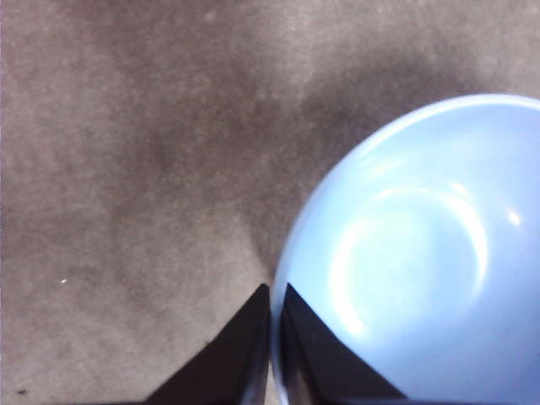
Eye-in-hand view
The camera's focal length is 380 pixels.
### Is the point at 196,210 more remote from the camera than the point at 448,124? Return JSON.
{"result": true}

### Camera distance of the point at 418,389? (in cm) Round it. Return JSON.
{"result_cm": 15}

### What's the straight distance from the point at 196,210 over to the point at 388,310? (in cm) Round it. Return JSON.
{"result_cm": 9}

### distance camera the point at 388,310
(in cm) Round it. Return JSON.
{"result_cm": 17}

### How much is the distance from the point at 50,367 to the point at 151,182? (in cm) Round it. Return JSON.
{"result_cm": 8}

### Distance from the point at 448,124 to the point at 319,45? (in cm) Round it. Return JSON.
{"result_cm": 7}

